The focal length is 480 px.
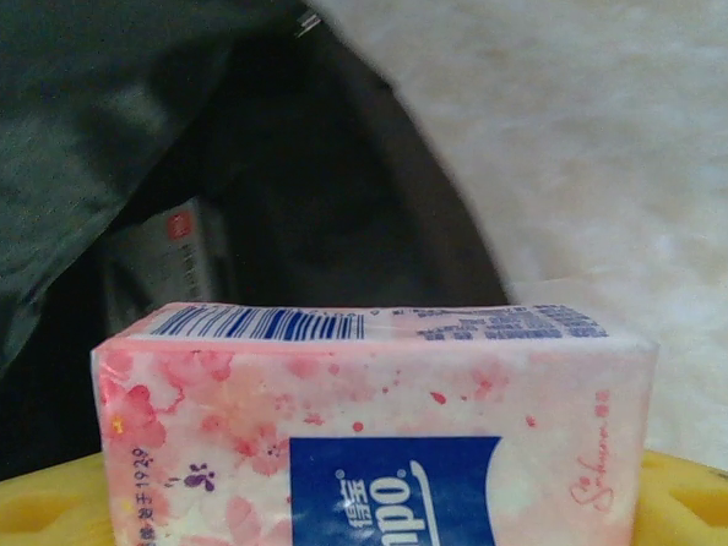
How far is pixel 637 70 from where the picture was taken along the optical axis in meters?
0.34

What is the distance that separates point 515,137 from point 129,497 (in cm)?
34.0

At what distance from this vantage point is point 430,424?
0.201 feet

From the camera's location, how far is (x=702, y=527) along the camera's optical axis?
60 mm

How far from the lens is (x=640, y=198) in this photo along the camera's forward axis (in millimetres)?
315

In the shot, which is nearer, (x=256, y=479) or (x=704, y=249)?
(x=256, y=479)

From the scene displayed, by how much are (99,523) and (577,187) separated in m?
0.33

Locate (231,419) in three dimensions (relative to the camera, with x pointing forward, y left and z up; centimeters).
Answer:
(6.1, 1.7, -1.9)

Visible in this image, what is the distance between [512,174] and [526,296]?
0.290ft

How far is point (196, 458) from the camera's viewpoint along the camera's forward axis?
0.203 feet

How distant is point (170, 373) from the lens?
2.41 inches

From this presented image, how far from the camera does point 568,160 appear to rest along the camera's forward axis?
0.33 meters

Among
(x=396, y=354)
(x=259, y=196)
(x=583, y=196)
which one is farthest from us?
(x=583, y=196)

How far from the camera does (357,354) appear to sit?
0.200ft

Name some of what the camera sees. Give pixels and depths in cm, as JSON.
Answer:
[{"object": "pink flowered tissue pack", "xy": [374, 433], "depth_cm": 6.1}]

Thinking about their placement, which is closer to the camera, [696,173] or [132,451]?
[132,451]

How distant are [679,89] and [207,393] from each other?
382 mm

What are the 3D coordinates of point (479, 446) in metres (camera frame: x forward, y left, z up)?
(0.062, -0.015, -0.022)
